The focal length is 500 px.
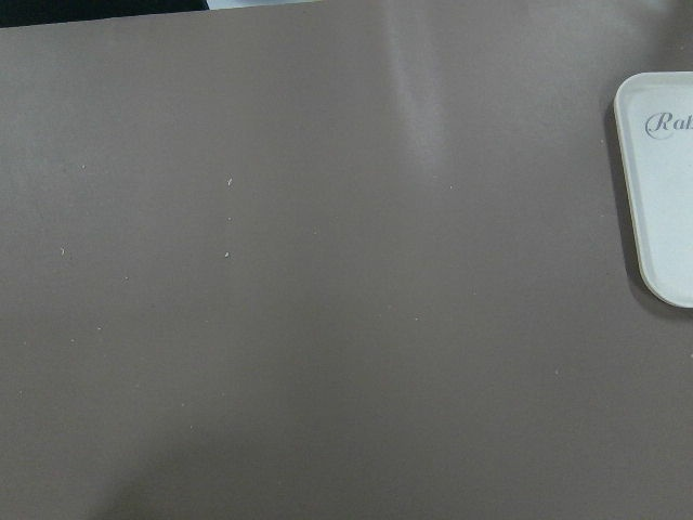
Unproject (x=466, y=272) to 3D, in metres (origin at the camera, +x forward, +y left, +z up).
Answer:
(0.433, -0.102, -0.008)

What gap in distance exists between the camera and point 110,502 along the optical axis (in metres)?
0.40

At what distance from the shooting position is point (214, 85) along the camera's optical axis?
50.4 cm

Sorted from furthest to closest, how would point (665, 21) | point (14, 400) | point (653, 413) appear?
point (665, 21)
point (14, 400)
point (653, 413)

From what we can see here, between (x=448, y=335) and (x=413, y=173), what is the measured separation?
15.0 cm

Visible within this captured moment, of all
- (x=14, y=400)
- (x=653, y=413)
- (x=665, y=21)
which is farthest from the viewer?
(x=665, y=21)

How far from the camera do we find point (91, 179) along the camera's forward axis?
0.48 metres

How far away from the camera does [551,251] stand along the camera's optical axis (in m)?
0.43

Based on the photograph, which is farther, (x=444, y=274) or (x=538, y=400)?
(x=444, y=274)

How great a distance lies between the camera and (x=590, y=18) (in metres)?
0.50

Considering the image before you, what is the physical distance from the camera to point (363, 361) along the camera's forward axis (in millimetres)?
417

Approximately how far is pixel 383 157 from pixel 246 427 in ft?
0.87

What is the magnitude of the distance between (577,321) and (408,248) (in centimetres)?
15.1

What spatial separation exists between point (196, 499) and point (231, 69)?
1.303 ft

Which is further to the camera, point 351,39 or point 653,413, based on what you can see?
point 351,39

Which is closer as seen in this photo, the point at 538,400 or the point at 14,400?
the point at 538,400

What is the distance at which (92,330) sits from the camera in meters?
0.44

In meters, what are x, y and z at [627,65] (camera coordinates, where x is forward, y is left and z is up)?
(0.480, -0.268, 0.189)

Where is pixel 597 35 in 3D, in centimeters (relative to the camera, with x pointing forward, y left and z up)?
(49.2, -24.5, 22.3)

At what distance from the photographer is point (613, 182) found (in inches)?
17.60

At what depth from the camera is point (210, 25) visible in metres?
0.53

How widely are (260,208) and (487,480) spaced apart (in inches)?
11.65

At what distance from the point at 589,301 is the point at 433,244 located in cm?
13.7
